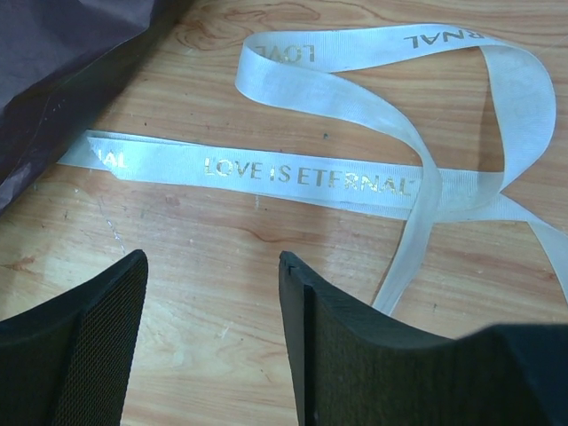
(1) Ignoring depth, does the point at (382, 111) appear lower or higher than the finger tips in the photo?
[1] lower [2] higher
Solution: 2
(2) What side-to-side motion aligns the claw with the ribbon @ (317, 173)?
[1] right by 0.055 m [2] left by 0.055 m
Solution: 1
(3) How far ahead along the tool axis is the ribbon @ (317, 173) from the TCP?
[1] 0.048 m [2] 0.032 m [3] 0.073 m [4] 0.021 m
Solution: 3
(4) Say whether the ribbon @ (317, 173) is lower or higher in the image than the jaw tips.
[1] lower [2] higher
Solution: 2
